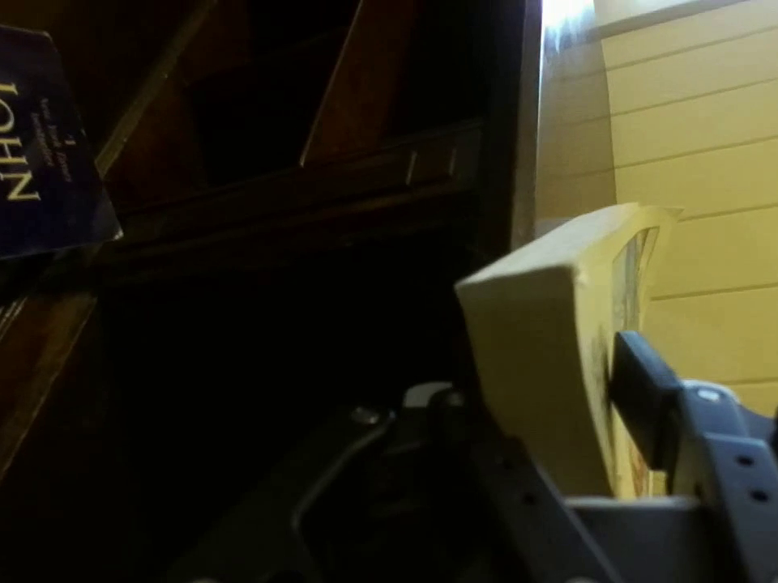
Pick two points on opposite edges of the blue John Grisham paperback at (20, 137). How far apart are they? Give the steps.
Real span ≈ 10.9 cm
Endpoints: (20, 30), (20, 255)
Span in the image = 255 - 30 = 225 px
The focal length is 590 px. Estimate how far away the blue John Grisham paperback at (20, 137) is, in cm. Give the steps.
Distance = focal length * real span / span in the image = 590 * 10.9 / 225 = 28.6 cm
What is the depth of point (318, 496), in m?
0.09
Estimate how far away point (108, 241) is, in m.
0.32
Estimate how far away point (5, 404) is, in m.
0.28
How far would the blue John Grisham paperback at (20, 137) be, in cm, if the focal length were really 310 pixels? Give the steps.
Distance = focal length * real span / span in the image = 310 * 10.9 / 225 = 15.0 cm
